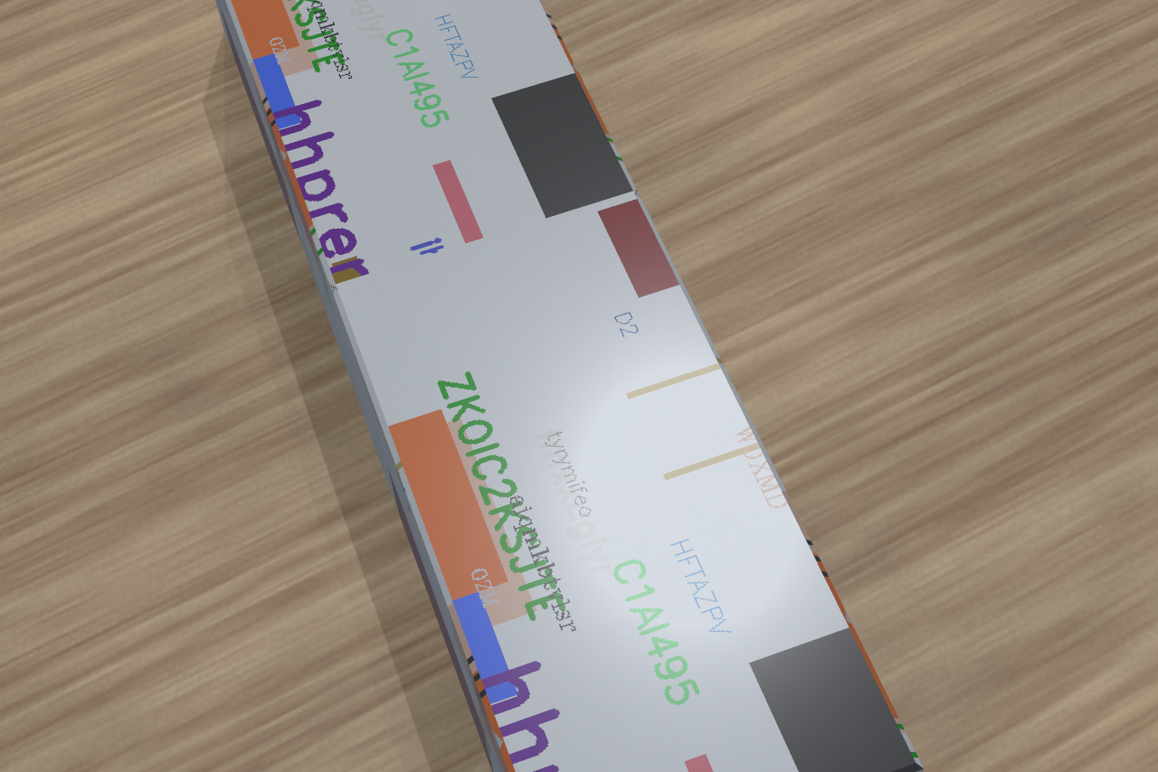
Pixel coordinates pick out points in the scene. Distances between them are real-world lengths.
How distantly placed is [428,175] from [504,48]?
1.11 inches

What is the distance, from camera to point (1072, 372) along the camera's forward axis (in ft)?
1.057

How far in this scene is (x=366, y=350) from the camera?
11.33 inches

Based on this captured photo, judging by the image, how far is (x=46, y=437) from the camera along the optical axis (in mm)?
325

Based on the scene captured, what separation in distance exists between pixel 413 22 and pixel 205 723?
116mm

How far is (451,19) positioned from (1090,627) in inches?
5.42

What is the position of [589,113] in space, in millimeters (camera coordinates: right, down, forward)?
(2, -42, 311)

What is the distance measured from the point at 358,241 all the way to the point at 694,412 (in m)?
0.058

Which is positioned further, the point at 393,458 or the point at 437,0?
the point at 437,0

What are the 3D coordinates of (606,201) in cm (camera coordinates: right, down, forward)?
(0.4, -2.8, 30.1)

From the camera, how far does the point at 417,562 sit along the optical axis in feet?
1.000

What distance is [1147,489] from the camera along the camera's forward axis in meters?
0.309

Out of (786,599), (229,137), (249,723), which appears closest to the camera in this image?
(786,599)

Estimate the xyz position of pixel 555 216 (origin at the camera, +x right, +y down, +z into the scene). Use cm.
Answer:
(-0.3, -2.5, 30.0)

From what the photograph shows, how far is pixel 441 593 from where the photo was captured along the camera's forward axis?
0.885ft

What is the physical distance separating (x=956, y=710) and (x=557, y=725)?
68mm

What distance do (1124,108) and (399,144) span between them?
0.430 ft

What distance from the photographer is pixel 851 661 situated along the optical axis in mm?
256

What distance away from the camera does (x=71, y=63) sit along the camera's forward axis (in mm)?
372

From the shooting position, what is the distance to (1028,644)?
0.296 m

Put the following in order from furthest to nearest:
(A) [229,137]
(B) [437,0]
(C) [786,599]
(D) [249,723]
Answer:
(A) [229,137], (B) [437,0], (D) [249,723], (C) [786,599]

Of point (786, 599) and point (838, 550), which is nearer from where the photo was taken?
point (786, 599)

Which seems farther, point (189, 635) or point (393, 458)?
point (189, 635)
